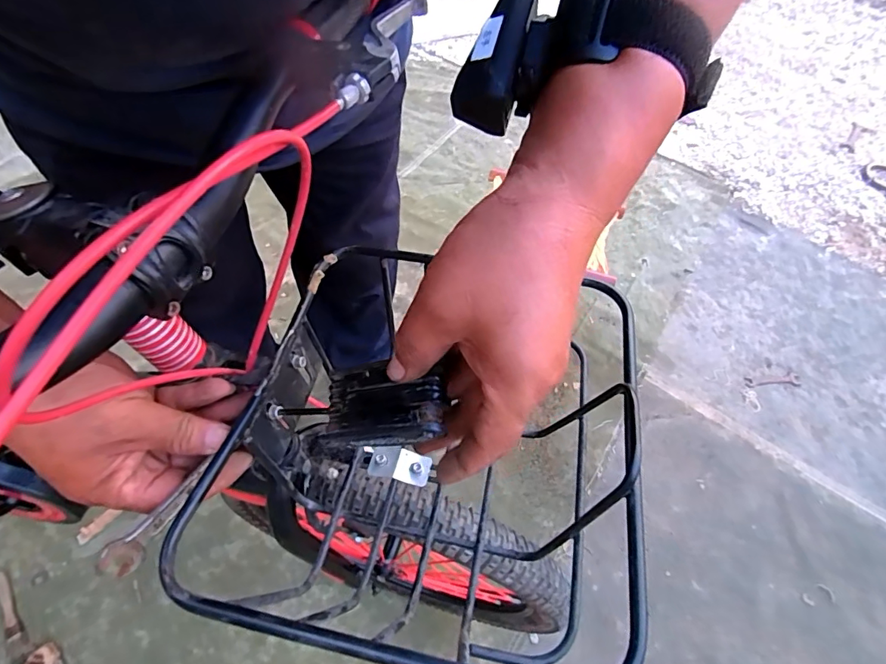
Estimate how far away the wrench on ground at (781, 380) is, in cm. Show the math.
Opposite edges: (743, 380), (798, 378)
Real span ≈ 13.6 cm
Span in the image = √((798 - 743)² + (380 - 378)²) = 55 px
Focal length ≈ 460 px
Depth = focal length · real span / span in the image = 460 · 13.6 / 55 = 113.7 cm
